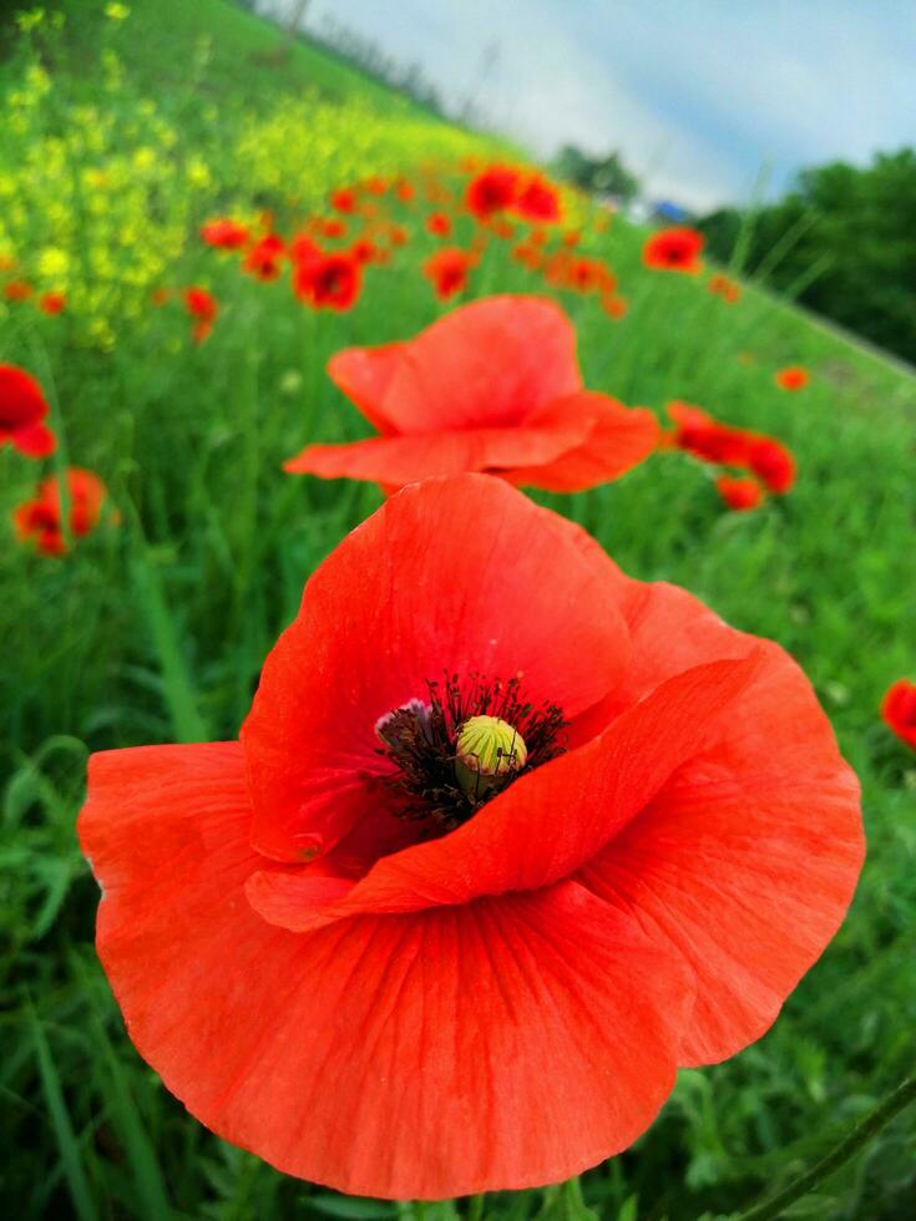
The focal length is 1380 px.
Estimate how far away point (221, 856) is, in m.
0.136
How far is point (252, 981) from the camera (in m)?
0.128
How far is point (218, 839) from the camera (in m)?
0.137
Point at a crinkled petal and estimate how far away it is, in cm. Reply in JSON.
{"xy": [374, 1003], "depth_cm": 12.7}
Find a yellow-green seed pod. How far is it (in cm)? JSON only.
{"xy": [487, 755], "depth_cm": 14.2}
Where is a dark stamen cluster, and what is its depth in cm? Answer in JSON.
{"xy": [438, 746], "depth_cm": 15.3}
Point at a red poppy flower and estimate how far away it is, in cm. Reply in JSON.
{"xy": [472, 862], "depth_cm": 12.3}
